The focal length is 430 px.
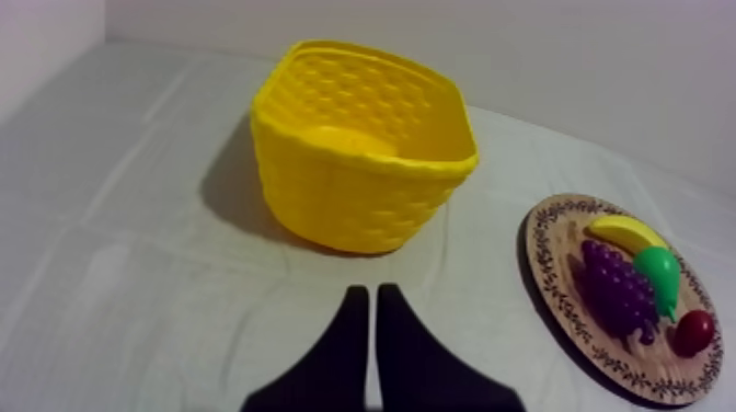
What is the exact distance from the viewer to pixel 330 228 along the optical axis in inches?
13.98

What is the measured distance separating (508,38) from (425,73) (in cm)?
24.8

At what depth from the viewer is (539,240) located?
450 mm

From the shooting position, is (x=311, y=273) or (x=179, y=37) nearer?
(x=311, y=273)

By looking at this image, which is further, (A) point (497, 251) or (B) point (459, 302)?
(A) point (497, 251)

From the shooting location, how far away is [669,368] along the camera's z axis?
349 mm

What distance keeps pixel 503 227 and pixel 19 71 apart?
2.173ft

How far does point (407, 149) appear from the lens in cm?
50.8

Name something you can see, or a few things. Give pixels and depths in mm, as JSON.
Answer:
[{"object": "pear", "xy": [659, 274], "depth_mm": 397}]

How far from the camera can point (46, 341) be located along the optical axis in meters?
0.236

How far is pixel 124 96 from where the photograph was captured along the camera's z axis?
487 mm

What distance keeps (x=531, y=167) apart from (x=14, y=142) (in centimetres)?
70.9

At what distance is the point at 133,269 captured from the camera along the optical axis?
309mm

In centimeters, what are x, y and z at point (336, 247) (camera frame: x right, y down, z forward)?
(-2.7, 3.3, 37.2)

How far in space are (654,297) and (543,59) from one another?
0.444 m

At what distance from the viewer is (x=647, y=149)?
746mm

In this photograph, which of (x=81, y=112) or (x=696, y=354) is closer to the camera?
(x=696, y=354)

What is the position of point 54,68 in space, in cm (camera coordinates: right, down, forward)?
(-47.0, -21.2, 48.0)
